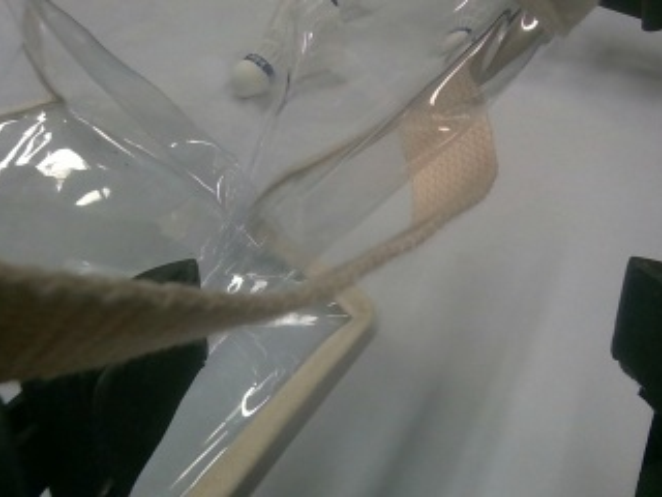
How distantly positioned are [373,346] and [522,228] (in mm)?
114

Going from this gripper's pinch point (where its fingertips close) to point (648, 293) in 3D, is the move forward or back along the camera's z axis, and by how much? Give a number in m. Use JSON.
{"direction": "back", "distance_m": 0.037}

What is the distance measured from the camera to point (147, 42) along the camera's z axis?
341 millimetres

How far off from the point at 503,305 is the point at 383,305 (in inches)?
2.23

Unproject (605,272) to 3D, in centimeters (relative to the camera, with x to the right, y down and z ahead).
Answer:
(14.2, 1.2, 22.1)

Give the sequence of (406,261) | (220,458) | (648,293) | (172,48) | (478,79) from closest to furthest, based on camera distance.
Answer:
(648,293), (478,79), (220,458), (406,261), (172,48)

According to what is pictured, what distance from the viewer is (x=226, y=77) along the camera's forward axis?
31.7cm

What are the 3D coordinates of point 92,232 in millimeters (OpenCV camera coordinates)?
(-109, -7, 213)

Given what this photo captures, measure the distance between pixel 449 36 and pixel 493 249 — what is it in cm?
26.1

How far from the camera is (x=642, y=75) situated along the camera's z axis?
0.38 m

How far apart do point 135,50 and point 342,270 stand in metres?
0.24

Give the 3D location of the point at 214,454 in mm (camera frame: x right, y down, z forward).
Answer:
(-37, 66, 145)

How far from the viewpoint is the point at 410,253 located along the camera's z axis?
21.9 centimetres

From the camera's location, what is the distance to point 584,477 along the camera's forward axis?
0.15 metres

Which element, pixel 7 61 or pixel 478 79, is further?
pixel 7 61

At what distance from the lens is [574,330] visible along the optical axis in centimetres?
19.6

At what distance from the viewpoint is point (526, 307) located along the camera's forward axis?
20.3 cm

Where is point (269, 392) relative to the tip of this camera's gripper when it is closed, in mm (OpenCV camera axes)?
(-39, 44, 50)

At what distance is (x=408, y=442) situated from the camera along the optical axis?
0.16m

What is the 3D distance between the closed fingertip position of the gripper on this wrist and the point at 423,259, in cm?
10.9

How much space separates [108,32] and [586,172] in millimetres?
354

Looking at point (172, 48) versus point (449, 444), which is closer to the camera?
point (449, 444)

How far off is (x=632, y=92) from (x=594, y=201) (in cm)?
17.3

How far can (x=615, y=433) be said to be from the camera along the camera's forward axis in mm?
165

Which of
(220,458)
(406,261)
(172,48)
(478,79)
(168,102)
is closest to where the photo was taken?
(478,79)

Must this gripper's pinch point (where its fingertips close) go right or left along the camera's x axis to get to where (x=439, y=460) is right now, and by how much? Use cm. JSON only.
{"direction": "right", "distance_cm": 2.1}

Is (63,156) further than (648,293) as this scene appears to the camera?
Yes
